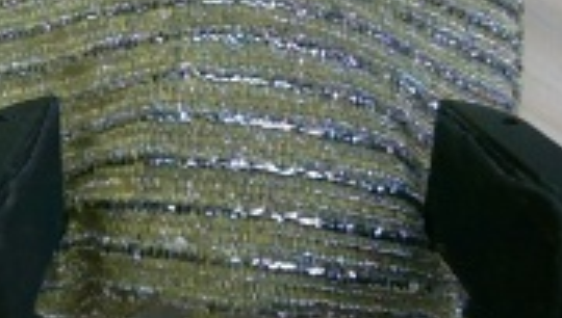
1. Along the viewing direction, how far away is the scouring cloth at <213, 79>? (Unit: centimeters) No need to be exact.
Depth: 11 centimeters.
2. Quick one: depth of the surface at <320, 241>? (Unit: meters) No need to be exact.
Around 0.10 meters.
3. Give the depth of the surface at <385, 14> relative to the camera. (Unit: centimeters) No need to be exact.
Close to 12 centimeters.
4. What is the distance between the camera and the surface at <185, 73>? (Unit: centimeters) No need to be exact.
10 centimeters, roughly.
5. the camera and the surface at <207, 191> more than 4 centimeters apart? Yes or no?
yes
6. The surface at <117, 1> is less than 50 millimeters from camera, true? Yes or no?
no
